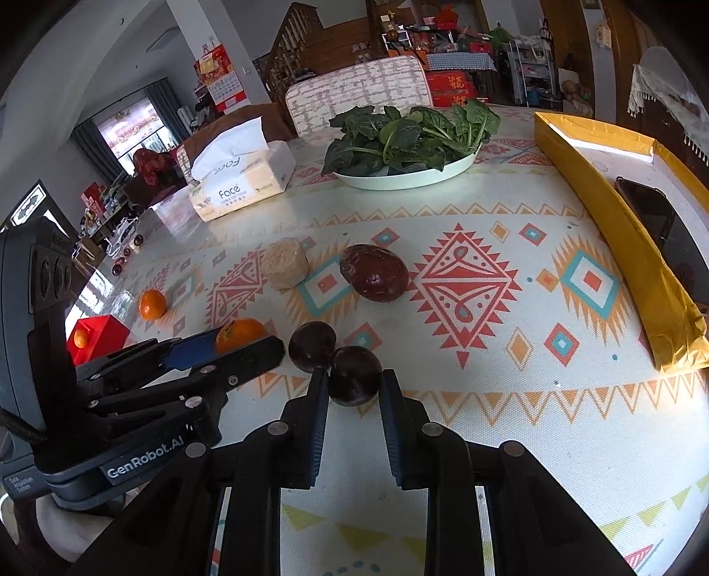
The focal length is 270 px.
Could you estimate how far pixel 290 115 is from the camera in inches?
26.44

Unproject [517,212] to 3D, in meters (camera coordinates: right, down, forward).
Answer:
(0.133, -0.075, 0.177)

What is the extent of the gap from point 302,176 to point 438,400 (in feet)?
1.086

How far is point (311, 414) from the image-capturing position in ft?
0.287

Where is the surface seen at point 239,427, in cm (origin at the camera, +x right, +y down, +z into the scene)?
(-6.7, 7.3, 14.3)

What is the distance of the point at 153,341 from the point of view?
149mm

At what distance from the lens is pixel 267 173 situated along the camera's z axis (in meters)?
0.292

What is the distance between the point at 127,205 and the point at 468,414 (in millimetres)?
4066

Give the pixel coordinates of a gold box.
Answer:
(621, 231)

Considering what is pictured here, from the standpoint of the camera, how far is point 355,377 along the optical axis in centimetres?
11.6

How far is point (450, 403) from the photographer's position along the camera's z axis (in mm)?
117

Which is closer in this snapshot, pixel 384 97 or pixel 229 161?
pixel 229 161

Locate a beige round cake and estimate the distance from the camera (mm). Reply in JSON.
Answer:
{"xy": [286, 262], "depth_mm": 186}

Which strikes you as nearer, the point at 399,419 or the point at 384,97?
the point at 399,419

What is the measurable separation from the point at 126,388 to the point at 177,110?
7.531 metres

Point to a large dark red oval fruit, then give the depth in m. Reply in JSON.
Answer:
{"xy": [375, 273], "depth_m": 0.148}

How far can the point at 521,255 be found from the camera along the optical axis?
0.501 feet

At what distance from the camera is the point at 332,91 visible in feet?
1.947

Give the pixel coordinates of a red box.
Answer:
(95, 337)

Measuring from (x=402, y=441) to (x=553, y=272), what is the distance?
0.143 meters

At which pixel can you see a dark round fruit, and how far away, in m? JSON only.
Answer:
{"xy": [355, 375], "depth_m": 0.116}

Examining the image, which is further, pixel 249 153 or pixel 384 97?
pixel 384 97
